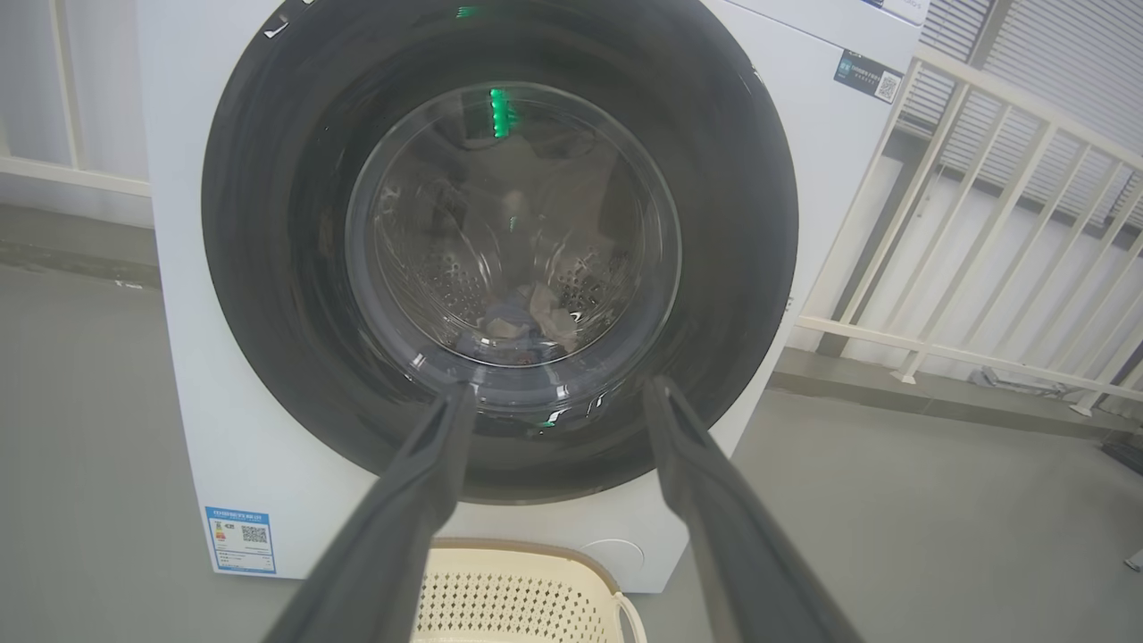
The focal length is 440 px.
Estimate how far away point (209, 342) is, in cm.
37.8
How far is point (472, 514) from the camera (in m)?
0.507
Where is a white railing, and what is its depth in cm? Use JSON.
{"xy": [1010, 251], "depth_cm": 148.6}
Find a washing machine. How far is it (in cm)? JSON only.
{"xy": [505, 195], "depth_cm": 37.7}
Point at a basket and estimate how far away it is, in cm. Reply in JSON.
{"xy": [510, 592], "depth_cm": 53.0}
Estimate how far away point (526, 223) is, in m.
0.391
